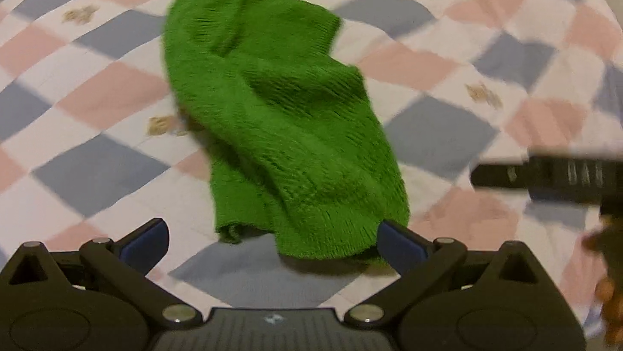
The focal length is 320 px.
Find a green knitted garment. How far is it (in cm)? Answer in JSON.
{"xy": [304, 167], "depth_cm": 30.1}
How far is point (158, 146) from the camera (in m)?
0.403
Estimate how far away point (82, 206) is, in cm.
36.1
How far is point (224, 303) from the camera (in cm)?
30.5
